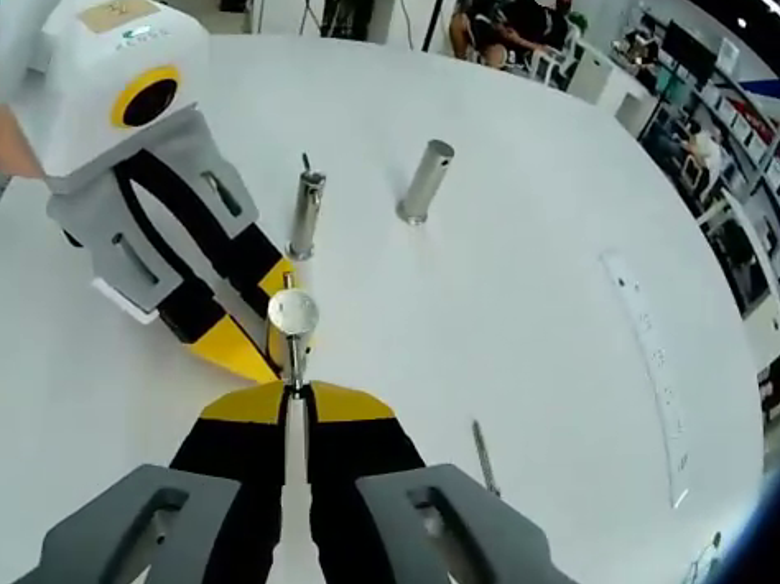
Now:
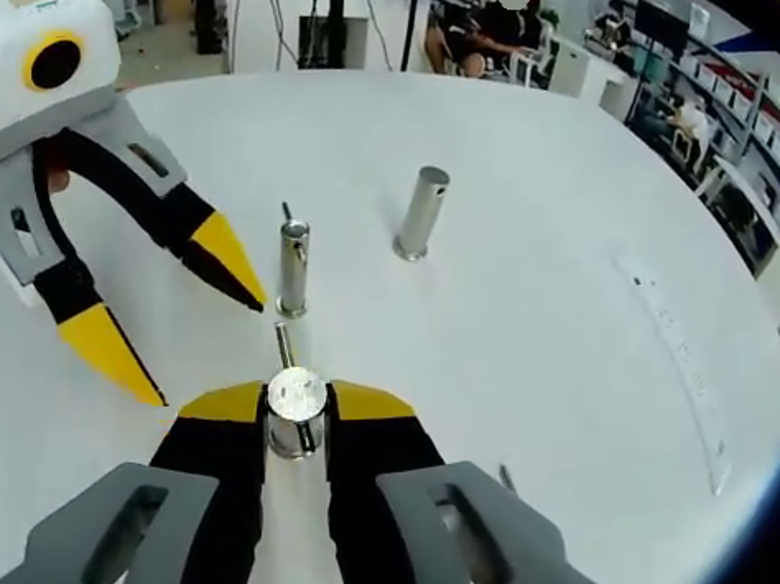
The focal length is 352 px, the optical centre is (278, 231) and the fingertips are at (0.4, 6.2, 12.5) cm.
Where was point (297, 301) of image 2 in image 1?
[305, 244]
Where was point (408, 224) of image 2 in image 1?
[413, 190]
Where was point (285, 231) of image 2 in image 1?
[304, 177]
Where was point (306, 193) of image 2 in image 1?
[322, 151]
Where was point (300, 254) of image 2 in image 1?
[314, 199]
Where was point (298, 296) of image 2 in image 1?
[307, 239]
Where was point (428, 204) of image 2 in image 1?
[432, 173]
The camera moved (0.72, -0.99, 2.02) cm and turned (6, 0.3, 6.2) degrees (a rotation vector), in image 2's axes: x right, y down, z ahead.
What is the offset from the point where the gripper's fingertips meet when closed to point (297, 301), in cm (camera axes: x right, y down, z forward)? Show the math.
Same point in image 1: (305, 244)
Lens distortion: small
With the camera's turn undone = (305, 244) rotated by (-6, -0.3, -6.2) degrees = (307, 278)
Disparity in y = 278 - 301 = -23 px
Pixels from centre = 278 - 231 = 47 px
Depth = (focal length × move down - pixels from centre × move ahead) / disparity = (352 × (-0.99) - 47 × 2.02) / (-23) = (-348.48 - 94.94) / (-23) = -443.42 / (-23) = 19.3 cm
Right of the camera = (x - centre x) × depth / focal length = (297 - 278) × 19.3 / 352 = 1.0 cm
Down from the camera = (y - centre y) × depth / focal length = (301 - 231) × 19.3 / 352 = 3.8 cm
From the fingertips = (right, down, depth) - fingertips = (1.0, 3.8, 19.3) - (0.4, 6.2, 12.5) = (0.6, -2.4, 6.8) cm
Would closing now pinch that exact spot? no
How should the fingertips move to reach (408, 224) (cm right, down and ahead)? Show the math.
Same point in image 1: (413, 190)
Lens distortion: too large to triangulate
Estimated depth ≈ 22.0 cm
Right of the camera ≈ 8.6 cm
Down from the camera ≈ -0.4 cm
From the fingertips = (right, down, depth) - fingertips = (8.6, -0.4, 22.0) - (0.4, 6.2, 12.5) = (8.2, -6.6, 9.5) cm
Would closing now pinch that exact spot? no
